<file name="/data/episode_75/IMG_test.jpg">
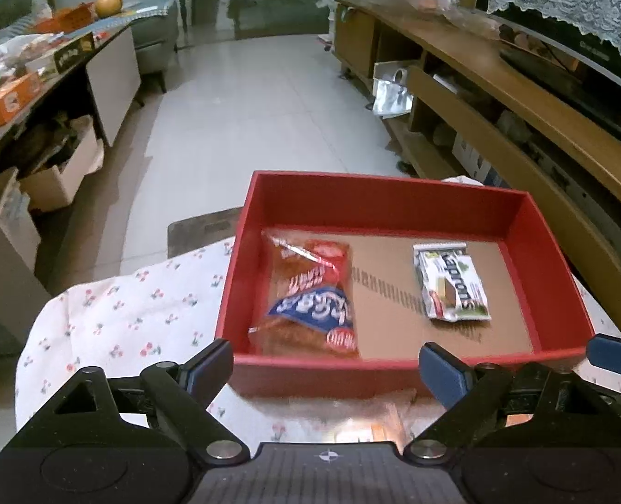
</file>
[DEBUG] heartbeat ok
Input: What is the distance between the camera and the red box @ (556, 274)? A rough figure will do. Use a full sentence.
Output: From the look of it, the red box @ (556, 274) is 25 centimeters from the camera.
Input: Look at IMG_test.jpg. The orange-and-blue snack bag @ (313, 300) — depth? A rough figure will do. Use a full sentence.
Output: From the look of it, the orange-and-blue snack bag @ (313, 300) is 26 centimeters from the camera.
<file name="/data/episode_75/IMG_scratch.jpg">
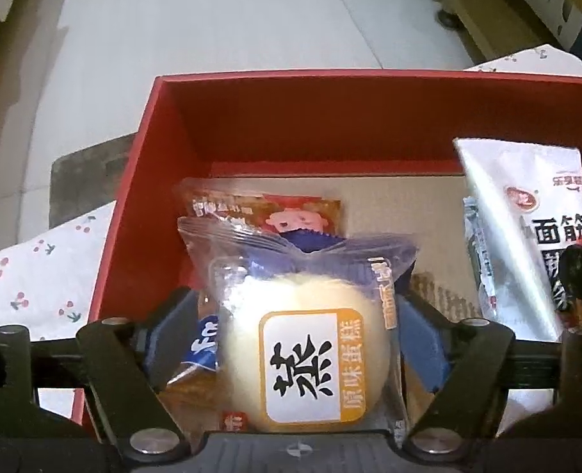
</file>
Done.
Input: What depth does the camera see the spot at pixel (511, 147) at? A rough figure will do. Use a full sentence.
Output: The z-distance from the camera to the spot at pixel (511, 147) is 21 centimeters.
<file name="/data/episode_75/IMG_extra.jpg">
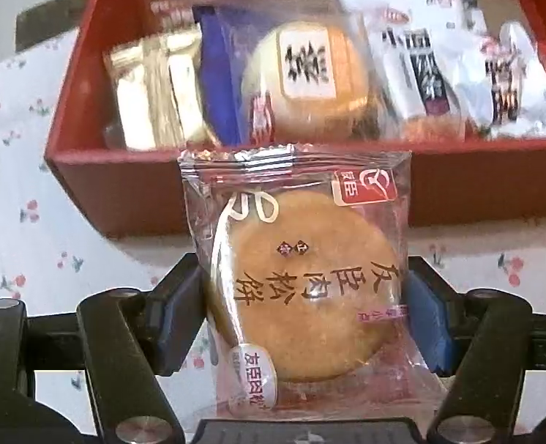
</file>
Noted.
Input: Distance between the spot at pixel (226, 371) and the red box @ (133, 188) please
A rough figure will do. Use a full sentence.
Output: From the spot at pixel (226, 371) to the red box @ (133, 188) it is 11 centimeters.
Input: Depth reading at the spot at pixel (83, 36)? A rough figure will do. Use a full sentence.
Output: The distance between the lens and the spot at pixel (83, 36) is 23 centimeters.
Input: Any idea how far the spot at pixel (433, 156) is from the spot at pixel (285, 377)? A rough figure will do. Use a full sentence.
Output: Measured point to point, the spot at pixel (433, 156) and the spot at pixel (285, 377) are 11 centimeters apart.
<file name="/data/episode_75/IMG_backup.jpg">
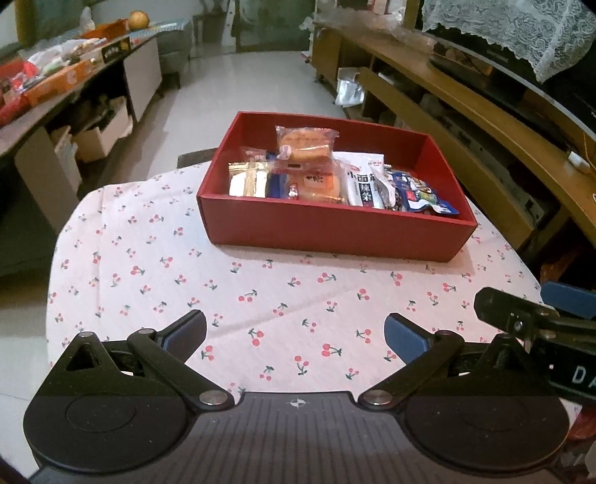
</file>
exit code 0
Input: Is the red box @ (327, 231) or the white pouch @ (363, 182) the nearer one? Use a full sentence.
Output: Looking at the red box @ (327, 231) and the white pouch @ (363, 182), the camera sits closer to the red box.
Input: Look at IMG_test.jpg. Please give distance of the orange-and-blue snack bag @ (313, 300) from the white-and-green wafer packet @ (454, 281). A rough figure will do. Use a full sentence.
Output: The white-and-green wafer packet @ (454, 281) lies at a distance from the orange-and-blue snack bag @ (313, 300) of about 13 centimeters.
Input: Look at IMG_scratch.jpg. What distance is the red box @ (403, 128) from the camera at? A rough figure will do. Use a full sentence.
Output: The range from the camera to the red box @ (403, 128) is 24 centimeters.
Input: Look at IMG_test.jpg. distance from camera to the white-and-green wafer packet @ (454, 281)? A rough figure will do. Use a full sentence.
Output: In camera coordinates, the white-and-green wafer packet @ (454, 281) has a depth of 29 centimeters.
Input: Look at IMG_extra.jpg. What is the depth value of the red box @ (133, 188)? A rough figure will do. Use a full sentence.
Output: The z-distance from the camera to the red box @ (133, 188) is 22 centimeters.
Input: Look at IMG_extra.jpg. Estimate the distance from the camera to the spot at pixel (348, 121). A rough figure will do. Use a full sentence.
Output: The distance between the camera and the spot at pixel (348, 121) comes out to 23 centimeters.
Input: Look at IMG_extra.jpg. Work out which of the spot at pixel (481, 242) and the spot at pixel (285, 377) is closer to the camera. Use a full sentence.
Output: Between the spot at pixel (285, 377) and the spot at pixel (481, 242), the nearer to the camera turns out to be the spot at pixel (285, 377).
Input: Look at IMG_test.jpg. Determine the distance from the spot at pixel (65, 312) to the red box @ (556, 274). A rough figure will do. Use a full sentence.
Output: A straight line from the spot at pixel (65, 312) to the red box @ (556, 274) would be 46 centimeters long.
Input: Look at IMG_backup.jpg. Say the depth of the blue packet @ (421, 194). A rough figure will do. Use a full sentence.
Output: From where the picture was taken, the blue packet @ (421, 194) is about 29 centimeters away.
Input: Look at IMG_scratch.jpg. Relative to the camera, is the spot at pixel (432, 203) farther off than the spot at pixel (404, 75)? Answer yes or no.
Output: yes
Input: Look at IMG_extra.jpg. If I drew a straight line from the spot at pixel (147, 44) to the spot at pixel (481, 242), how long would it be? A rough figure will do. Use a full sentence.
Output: The actual distance between the spot at pixel (147, 44) and the spot at pixel (481, 242) is close to 19 centimeters.
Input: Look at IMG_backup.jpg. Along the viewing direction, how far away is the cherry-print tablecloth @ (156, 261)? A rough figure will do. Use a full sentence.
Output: The cherry-print tablecloth @ (156, 261) appears at a camera distance of 27 centimeters.
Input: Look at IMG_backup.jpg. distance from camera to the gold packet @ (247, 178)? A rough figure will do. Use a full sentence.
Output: The distance from the camera to the gold packet @ (247, 178) is 28 centimeters.
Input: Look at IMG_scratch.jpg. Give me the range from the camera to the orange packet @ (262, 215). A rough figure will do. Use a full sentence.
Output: The distance between the lens and the orange packet @ (262, 215) is 23 centimeters.
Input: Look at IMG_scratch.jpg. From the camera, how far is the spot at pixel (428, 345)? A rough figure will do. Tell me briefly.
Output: The depth of the spot at pixel (428, 345) is 11 centimeters.
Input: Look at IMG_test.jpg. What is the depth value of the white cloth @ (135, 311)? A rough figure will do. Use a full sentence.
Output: The camera sees the white cloth @ (135, 311) at a depth of 28 centimeters.
